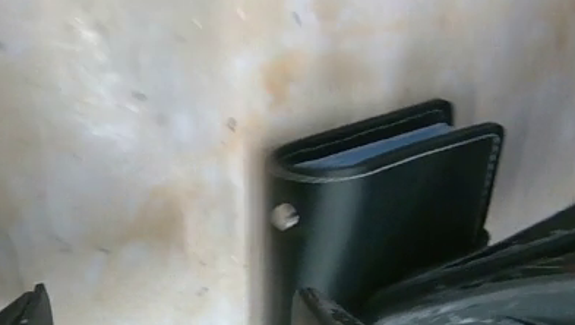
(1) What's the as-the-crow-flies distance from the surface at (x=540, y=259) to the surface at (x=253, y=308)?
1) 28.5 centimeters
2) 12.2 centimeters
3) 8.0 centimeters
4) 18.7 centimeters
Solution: 3)
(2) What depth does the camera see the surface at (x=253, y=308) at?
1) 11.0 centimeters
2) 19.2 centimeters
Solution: 2)
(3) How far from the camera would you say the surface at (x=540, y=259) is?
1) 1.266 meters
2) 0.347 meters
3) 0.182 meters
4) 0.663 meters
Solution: 3)
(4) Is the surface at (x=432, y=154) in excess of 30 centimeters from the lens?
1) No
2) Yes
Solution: 1)
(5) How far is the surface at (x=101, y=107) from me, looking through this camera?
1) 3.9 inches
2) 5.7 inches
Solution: 2)
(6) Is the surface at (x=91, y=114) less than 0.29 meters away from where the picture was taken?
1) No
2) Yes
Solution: 2)
